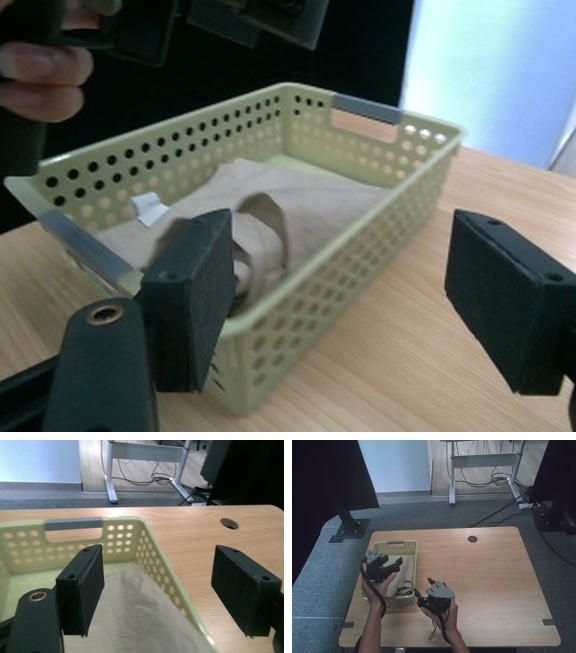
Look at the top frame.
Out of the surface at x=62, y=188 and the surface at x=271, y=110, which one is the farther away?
surface at x=271, y=110
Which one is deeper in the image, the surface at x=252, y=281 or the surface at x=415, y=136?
surface at x=415, y=136
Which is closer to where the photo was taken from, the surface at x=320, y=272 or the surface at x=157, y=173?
surface at x=320, y=272
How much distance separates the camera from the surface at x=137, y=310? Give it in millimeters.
67
